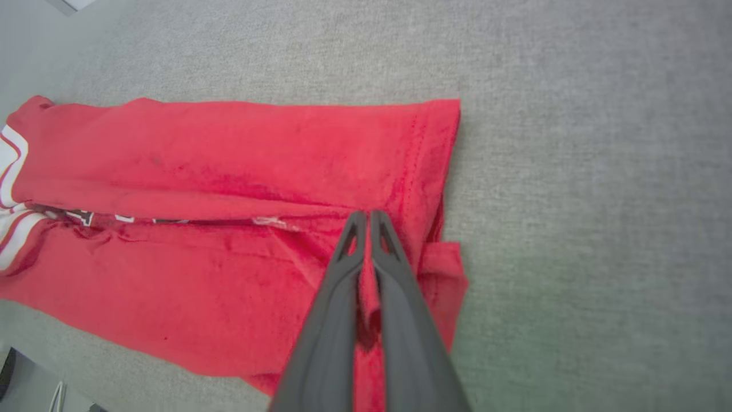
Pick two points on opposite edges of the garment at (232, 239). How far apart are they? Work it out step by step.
Real size: about 14.7 cm
Endpoints: (232, 375), (234, 102)
Apparent size = sqrt((234 - 232)^2 + (375 - 102)^2) = 273 px
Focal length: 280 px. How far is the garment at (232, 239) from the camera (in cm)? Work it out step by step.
Depth = focal length * real size / apparent size = 280 * 14.7 / 273 = 15.1 cm
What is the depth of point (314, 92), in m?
0.16
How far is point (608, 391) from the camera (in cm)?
9.0
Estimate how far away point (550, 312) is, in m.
0.10
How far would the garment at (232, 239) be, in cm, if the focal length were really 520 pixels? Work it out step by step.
Depth = focal length * real size / apparent size = 520 * 14.7 / 273 = 28.0 cm
